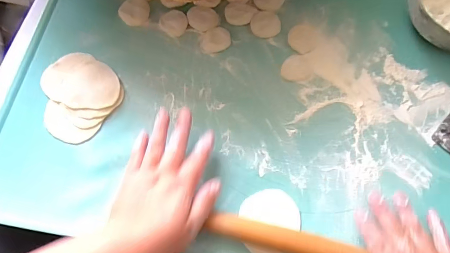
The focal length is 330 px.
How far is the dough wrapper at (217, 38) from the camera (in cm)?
41.8
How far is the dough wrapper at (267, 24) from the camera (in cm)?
43.3
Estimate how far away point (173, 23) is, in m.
0.428
